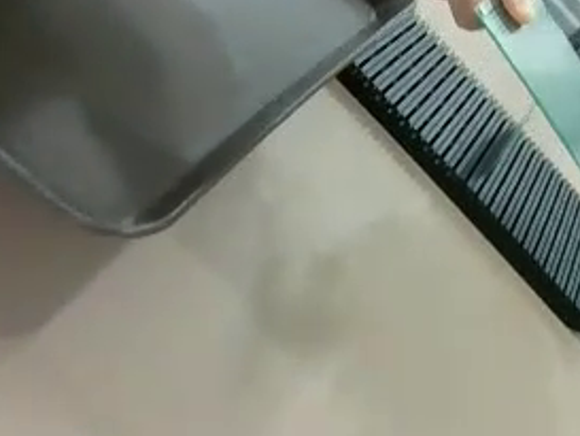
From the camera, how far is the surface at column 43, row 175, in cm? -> That's 35.3 cm.
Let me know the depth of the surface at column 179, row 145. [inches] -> Around 16.2 in.
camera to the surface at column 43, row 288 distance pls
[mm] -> I'd estimate 417 mm.
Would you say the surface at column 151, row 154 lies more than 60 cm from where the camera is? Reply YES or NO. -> NO
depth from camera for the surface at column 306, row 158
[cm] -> Roughly 61.5 cm from the viewpoint.
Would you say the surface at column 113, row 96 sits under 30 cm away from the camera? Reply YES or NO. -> NO
